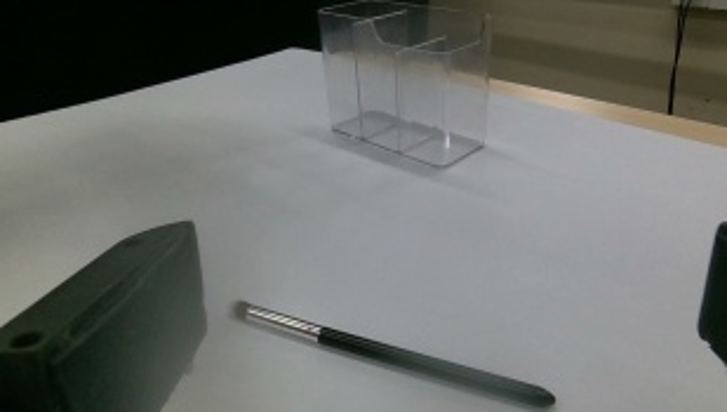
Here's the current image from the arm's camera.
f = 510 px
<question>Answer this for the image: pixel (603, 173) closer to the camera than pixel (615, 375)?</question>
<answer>nope</answer>
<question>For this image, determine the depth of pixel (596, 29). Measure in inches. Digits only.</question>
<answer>54.5</answer>
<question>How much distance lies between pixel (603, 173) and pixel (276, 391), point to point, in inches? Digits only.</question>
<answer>10.5</answer>
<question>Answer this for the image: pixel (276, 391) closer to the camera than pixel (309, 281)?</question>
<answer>yep</answer>
